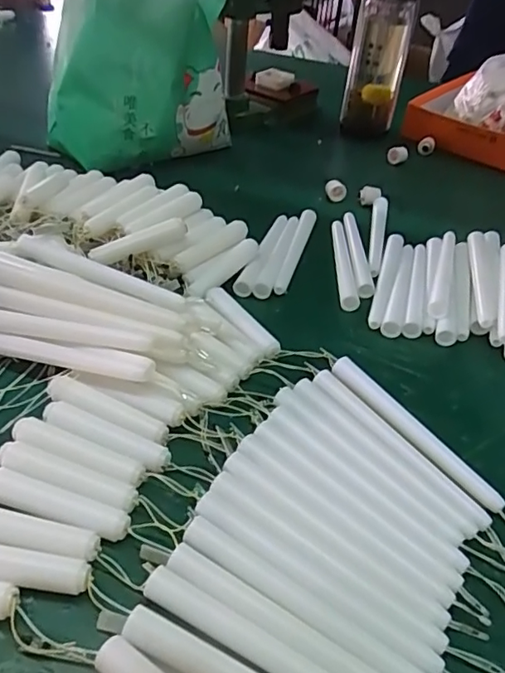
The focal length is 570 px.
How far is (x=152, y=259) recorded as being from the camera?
1.707ft

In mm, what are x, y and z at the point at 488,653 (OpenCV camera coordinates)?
(121, 163, 290)

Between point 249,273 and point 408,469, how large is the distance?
0.240 m

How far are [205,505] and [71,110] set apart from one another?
536 millimetres

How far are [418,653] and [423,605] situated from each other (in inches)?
1.03

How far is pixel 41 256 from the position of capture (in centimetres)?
46.5

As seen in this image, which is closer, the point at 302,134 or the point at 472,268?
the point at 472,268

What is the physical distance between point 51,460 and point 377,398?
23.0cm

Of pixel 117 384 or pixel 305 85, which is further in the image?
pixel 305 85

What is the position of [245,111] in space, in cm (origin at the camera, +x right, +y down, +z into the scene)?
(-1.0, -32.6, 82.1)

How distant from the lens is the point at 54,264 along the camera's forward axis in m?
0.462

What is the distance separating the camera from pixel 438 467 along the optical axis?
1.242 ft

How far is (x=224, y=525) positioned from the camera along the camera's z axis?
0.328 m

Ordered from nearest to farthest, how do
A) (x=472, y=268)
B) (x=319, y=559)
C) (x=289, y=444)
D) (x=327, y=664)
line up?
(x=327, y=664), (x=319, y=559), (x=289, y=444), (x=472, y=268)

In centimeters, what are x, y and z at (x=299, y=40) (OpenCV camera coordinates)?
(15.6, -97.6, 186.9)

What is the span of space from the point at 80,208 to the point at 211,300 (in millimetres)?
177

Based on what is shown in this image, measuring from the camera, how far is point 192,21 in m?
0.602

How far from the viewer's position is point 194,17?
1.968ft

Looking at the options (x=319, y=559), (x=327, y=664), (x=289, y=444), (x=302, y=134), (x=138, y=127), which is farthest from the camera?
(x=302, y=134)

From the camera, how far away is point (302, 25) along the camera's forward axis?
6.167 feet

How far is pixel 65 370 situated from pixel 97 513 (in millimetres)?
122

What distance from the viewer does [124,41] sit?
62.3 cm

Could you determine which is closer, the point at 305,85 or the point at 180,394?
the point at 180,394
